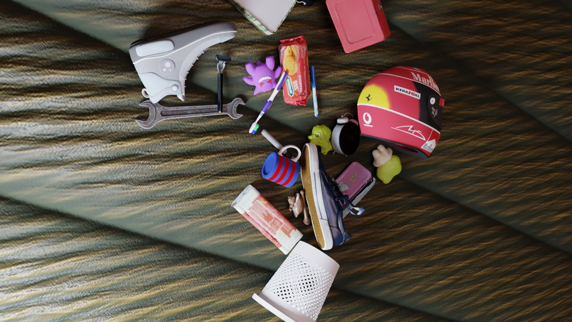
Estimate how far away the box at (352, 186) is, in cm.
122.4
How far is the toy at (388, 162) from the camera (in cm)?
125.6
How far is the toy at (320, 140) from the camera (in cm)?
116.5
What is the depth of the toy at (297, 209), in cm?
116.7
